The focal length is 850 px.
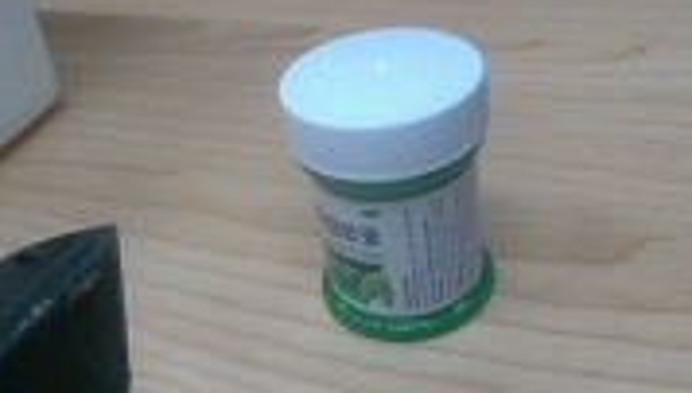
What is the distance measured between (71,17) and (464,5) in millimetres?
166

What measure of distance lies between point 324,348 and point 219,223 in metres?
0.058

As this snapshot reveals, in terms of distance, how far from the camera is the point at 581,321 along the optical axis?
17.8cm

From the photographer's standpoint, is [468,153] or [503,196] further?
[503,196]

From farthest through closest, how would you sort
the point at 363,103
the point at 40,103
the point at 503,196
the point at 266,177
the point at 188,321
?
the point at 40,103 > the point at 266,177 > the point at 503,196 > the point at 188,321 > the point at 363,103

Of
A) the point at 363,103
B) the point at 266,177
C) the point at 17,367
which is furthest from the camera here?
the point at 266,177

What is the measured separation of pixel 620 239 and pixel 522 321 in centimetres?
3.6

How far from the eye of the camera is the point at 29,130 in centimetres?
28.4

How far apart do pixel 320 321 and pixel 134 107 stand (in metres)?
0.131

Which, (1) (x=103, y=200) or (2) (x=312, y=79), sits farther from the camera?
(1) (x=103, y=200)

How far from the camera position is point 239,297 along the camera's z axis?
200 mm

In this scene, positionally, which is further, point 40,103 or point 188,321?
point 40,103

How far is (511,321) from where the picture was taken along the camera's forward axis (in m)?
0.181

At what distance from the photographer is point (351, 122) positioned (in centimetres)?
15.2

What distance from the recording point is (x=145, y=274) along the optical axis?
0.698 ft

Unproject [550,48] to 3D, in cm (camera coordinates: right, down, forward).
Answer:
(6.8, -4.9, 28.0)

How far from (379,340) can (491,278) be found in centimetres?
3.0

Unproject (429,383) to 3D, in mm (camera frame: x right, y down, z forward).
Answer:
(17, 38, 170)

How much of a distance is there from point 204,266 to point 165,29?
0.514 feet

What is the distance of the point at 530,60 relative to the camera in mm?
276

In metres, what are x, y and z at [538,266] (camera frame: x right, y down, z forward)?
(0.045, 0.016, 0.193)

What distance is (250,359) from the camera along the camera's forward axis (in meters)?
0.183

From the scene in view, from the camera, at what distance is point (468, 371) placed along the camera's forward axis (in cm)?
17.1
